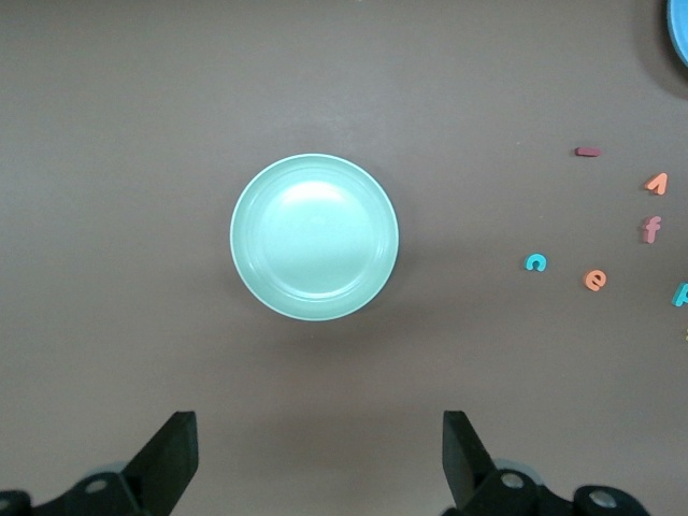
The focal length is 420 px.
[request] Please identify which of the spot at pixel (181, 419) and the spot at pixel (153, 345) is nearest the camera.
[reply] spot at pixel (181, 419)
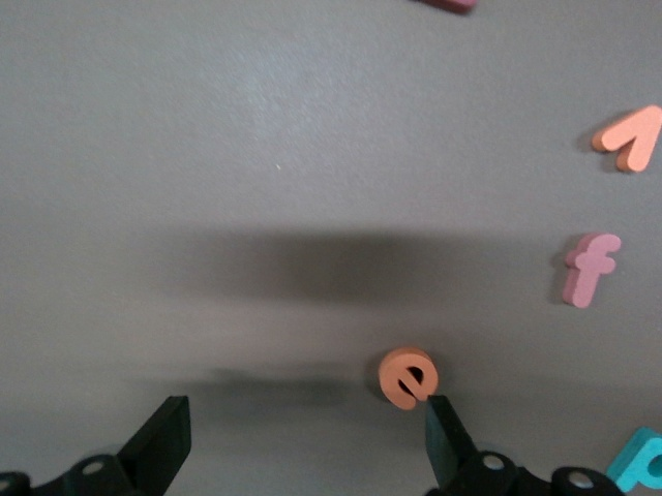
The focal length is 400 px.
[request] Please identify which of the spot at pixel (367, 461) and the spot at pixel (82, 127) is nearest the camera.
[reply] spot at pixel (82, 127)
